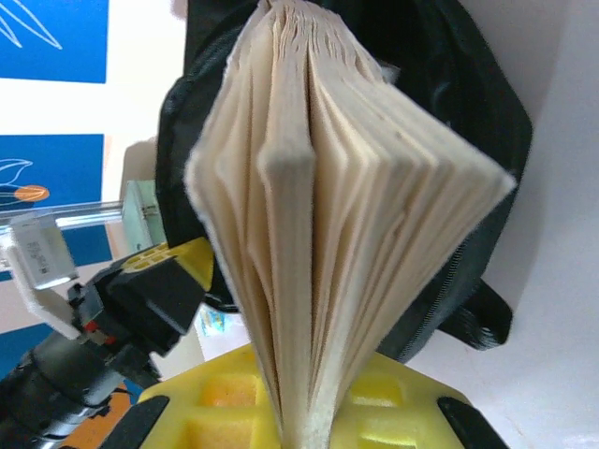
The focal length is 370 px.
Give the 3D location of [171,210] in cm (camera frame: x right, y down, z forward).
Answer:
(-9.2, -1.0, 26.8)

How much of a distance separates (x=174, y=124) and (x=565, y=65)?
22.2 centimetres

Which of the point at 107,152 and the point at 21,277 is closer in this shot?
the point at 21,277

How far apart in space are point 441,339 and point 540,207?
0.125 meters

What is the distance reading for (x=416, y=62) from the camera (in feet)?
0.712

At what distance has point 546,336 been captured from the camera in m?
0.217

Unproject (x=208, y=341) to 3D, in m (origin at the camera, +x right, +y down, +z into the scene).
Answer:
(-0.189, 0.248, 0.774)

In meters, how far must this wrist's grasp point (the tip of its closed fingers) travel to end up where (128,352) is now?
0.168

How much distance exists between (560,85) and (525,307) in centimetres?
12.9

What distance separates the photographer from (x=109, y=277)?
250 millimetres

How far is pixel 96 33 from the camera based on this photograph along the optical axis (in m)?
0.519

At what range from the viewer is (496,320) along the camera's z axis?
0.235 metres

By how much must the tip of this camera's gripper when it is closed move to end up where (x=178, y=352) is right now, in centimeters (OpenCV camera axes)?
(-27.0, 25.4, 73.1)

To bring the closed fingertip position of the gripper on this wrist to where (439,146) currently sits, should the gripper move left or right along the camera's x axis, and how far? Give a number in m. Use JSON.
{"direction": "right", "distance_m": 0.018}

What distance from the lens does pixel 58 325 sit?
0.215 metres

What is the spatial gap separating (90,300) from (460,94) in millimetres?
246

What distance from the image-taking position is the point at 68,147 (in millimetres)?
691

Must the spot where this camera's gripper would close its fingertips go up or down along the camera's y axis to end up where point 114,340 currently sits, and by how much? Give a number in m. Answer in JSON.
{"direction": "down", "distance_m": 0.037}

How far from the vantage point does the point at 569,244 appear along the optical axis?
0.657 feet

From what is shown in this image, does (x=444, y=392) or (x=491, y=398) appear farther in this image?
(x=491, y=398)

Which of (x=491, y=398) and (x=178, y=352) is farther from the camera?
(x=178, y=352)

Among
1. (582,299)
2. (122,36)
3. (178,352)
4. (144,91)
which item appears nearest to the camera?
(582,299)

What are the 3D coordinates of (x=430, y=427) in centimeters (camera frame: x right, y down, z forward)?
(2.0, 3.1, 5.6)

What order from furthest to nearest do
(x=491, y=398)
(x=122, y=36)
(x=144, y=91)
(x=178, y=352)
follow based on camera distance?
(x=178, y=352) → (x=144, y=91) → (x=122, y=36) → (x=491, y=398)

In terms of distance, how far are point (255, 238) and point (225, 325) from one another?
64.6 cm

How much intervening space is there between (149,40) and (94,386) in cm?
51.8

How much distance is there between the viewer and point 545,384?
222 mm
